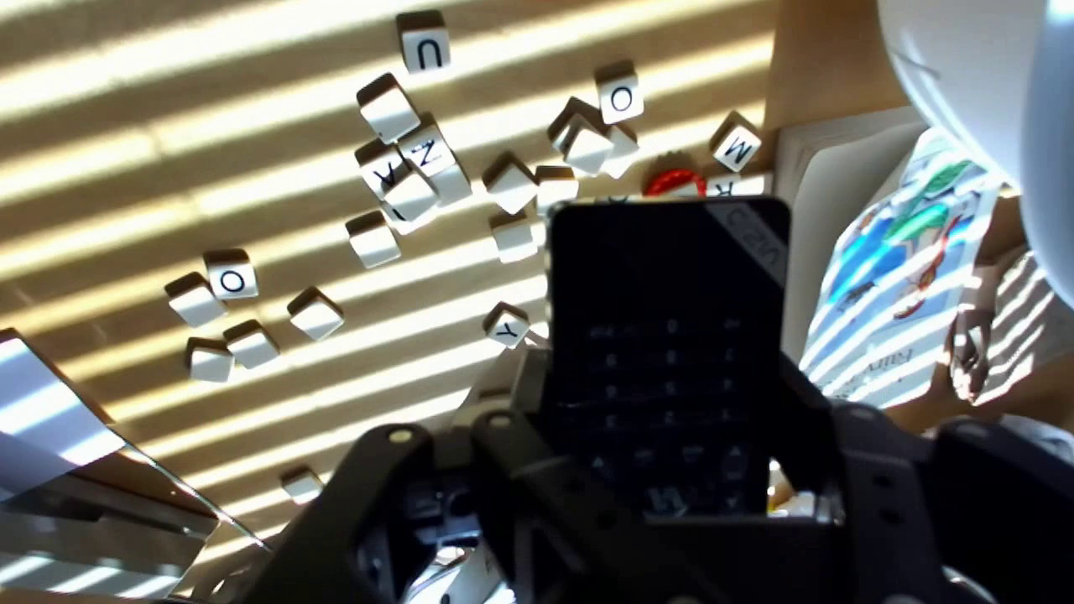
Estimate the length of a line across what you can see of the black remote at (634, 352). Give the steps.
Physical span ≈ 5.3 cm
Opposite edges: (552, 348), (778, 359)
Span in the image = √((778 - 552)² + (359 - 348)²) = 226 px
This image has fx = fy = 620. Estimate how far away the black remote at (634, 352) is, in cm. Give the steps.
Distance = focal length × physical span / span in the image = 620 × 5.3 / 226 = 14.5 cm
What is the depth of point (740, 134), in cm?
30.6
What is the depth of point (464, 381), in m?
0.361
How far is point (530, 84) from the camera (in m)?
0.274
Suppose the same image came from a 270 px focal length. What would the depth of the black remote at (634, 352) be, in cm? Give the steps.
Distance = focal length × physical span / span in the image = 270 × 5.3 / 226 = 6.3 cm
